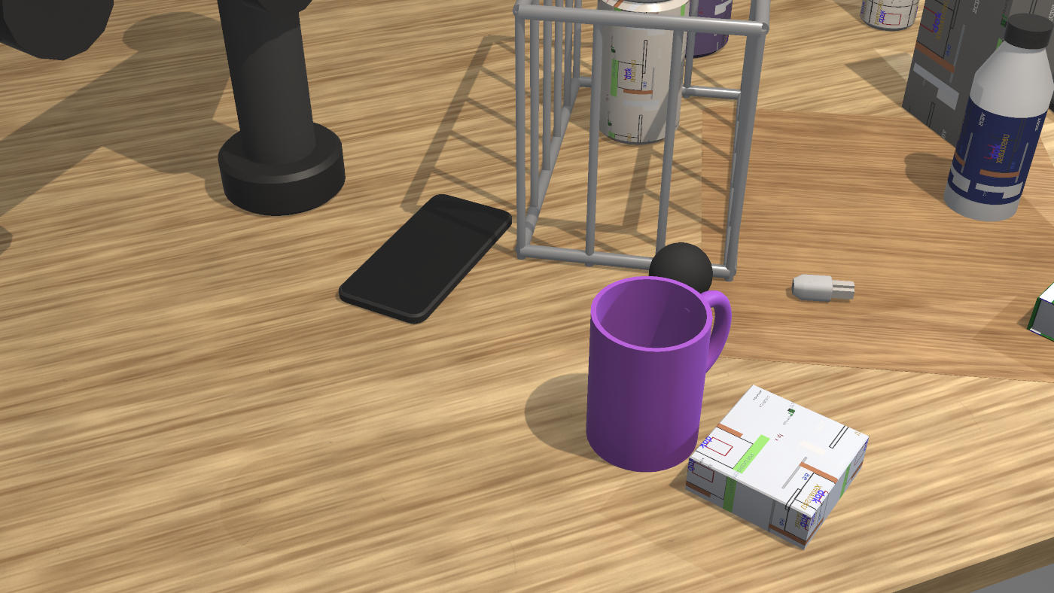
The estimated depth of the spot at pixel <588, 233> from the camera is 0.80 meters.
The estimated depth of the box near <776, 465> from the camera is 0.63 meters.
The estimated depth of the ball near <683, 266> from the camera is 0.75 meters.
